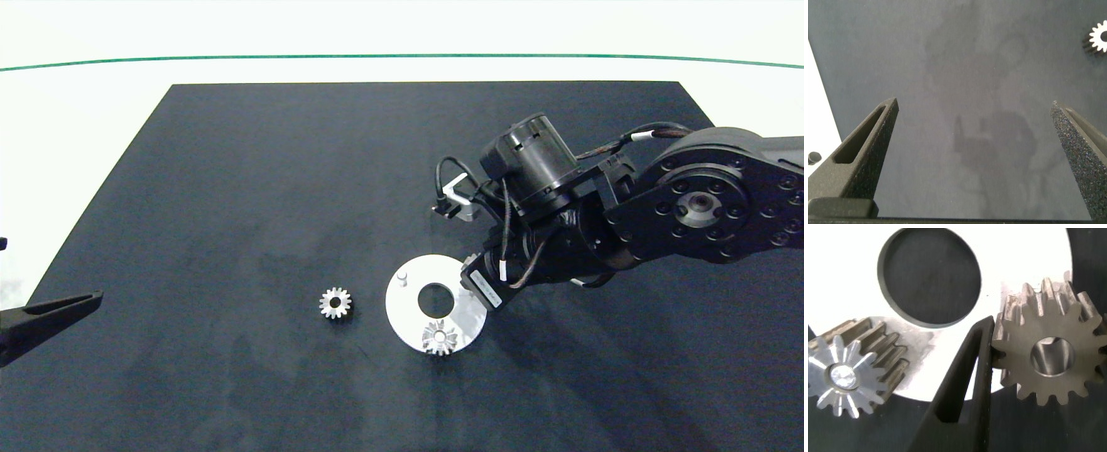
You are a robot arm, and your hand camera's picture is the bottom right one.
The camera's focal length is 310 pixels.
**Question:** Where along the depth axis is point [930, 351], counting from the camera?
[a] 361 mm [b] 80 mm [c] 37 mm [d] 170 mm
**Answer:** [d]

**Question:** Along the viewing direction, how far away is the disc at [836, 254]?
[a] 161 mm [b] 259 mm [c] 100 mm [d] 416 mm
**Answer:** [a]

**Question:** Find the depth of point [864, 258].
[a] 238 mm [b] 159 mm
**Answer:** [b]

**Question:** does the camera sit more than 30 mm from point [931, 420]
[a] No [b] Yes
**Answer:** [b]

